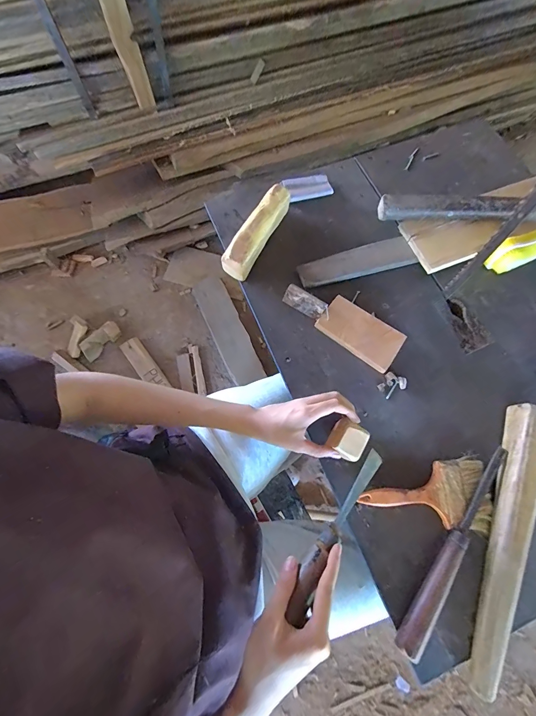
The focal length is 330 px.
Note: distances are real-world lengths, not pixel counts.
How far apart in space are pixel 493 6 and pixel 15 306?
225.1cm

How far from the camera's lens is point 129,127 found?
1.18 metres

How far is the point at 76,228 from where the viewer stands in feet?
4.54

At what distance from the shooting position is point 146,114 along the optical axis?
3.883 feet

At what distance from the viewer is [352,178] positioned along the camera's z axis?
2.108 feet

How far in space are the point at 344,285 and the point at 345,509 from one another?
0.35m

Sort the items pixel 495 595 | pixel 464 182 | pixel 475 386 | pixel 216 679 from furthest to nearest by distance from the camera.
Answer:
1. pixel 464 182
2. pixel 475 386
3. pixel 495 595
4. pixel 216 679

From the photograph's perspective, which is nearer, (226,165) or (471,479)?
(471,479)

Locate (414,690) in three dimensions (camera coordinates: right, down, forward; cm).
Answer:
(45.6, 103.3, 102.7)

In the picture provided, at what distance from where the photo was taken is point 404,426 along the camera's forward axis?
0.51 meters

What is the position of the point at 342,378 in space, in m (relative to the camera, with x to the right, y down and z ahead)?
(0.118, 0.033, 0.520)

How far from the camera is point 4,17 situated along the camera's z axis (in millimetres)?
1023

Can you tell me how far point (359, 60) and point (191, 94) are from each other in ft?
2.19

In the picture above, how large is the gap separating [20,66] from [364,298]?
1.43m

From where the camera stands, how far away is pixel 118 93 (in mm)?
1170

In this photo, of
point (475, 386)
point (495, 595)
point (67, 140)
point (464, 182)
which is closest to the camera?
point (495, 595)

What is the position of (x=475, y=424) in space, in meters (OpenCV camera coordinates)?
(0.317, 0.102, 0.504)

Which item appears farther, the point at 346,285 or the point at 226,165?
the point at 226,165

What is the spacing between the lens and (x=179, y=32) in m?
1.11

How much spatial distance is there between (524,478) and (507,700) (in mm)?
1102

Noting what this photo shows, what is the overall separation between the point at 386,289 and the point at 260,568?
464mm

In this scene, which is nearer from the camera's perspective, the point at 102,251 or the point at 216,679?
the point at 216,679

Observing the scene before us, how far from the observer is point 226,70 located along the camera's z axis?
1.19 meters
